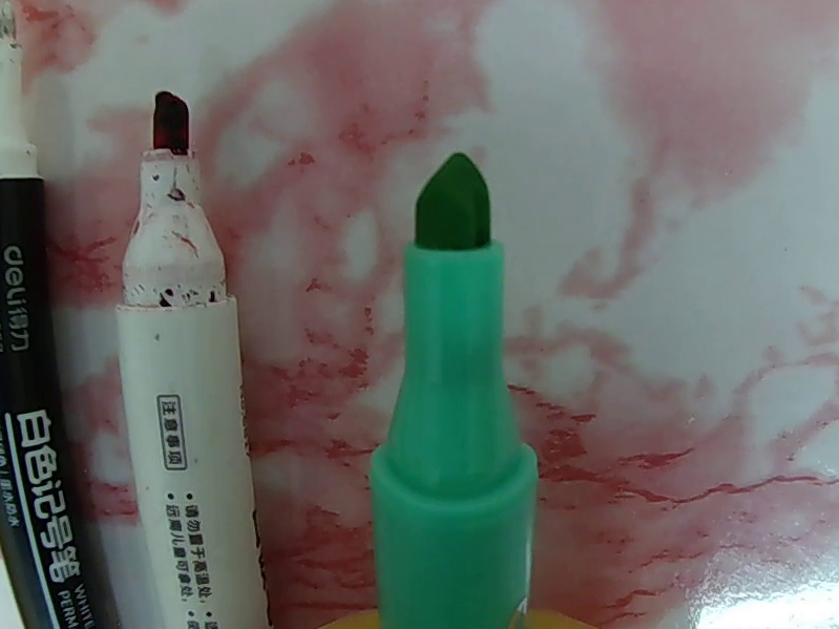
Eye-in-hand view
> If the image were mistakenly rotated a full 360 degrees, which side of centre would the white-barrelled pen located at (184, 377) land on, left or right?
left
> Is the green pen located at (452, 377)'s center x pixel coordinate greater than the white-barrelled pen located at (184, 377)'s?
yes
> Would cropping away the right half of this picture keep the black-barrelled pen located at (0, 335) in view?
yes
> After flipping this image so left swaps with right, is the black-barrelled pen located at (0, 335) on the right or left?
right
